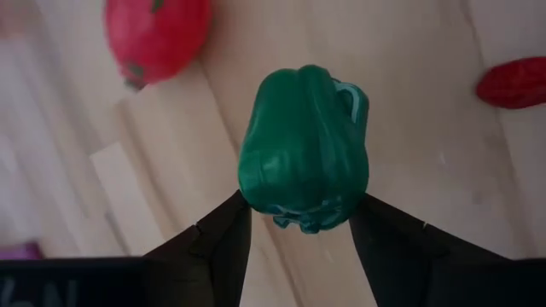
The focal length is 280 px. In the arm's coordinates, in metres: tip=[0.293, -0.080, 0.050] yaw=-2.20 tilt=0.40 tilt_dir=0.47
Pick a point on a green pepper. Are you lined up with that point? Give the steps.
Green pepper: pixel (304, 167)
Where the gripper would land: (300, 204)
Offset right in the image ≈ 0.007 m
Offset up in the image ≈ 0.020 m
Image right, in the arm's axes = (cos(yaw), sin(yaw)) = (cos(-2.20), sin(-2.20)) = (-0.589, -0.808)
Image up, in the arm's axes = (-sin(yaw), cos(yaw)) = (0.808, -0.589)
Move = offset right × image right + offset up × image up = 0.007 × (-0.589, -0.808) + 0.020 × (0.808, -0.589) = (0.012, -0.017) m
Target = tip + move = (0.293, -0.080) + (0.012, -0.017) = (0.305, -0.097) m
Distance to move = √(0.012² + (-0.017)²) = 0.021 m
Lined up (within 0.02 m)? 0.021 ≥ 0.02, so no
